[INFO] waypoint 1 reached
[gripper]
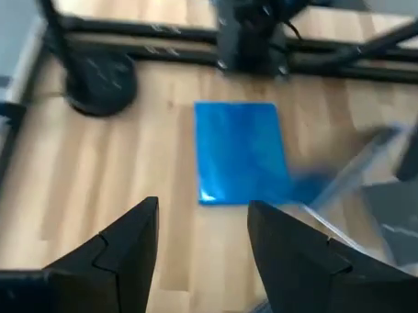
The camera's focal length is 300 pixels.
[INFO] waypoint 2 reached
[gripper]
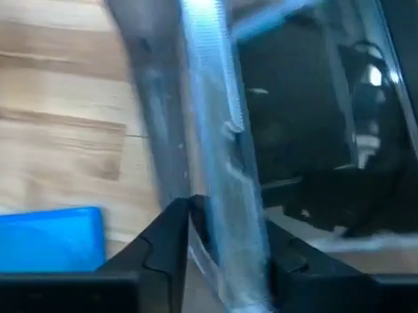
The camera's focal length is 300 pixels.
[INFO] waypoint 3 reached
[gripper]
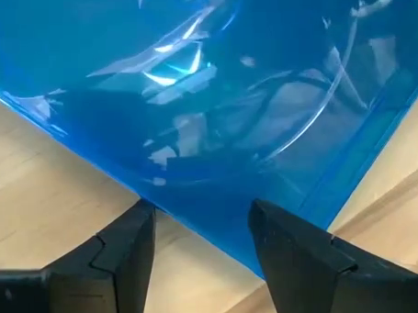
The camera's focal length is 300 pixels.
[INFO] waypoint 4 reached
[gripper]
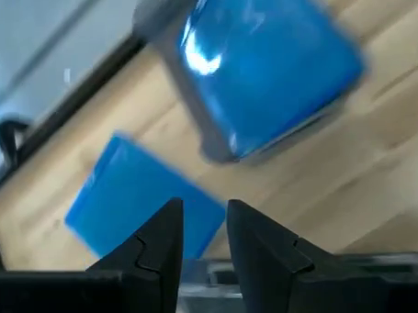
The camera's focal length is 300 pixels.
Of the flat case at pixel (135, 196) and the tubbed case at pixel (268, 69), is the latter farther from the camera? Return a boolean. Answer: False
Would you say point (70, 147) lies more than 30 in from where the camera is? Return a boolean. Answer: False
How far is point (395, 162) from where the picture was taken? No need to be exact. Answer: Roughly 11 in
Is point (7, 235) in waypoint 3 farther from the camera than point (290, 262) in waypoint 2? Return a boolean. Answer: True
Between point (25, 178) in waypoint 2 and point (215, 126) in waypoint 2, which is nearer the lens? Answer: Point (215, 126) in waypoint 2
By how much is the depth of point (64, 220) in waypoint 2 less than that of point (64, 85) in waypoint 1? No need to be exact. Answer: 10 in
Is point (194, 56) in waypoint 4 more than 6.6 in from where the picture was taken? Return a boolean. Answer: True
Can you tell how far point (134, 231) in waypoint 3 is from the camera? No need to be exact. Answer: Roughly 3 in
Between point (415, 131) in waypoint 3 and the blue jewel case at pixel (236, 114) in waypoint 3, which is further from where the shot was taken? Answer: Point (415, 131) in waypoint 3
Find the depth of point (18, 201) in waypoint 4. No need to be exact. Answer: Roughly 16 in
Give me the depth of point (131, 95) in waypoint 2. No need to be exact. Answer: Roughly 9 in
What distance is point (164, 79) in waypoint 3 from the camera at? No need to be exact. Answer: Roughly 5 in
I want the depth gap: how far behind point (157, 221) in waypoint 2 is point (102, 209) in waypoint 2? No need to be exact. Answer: Roughly 5 in
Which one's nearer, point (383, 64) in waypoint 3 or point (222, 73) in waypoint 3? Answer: Point (222, 73) in waypoint 3
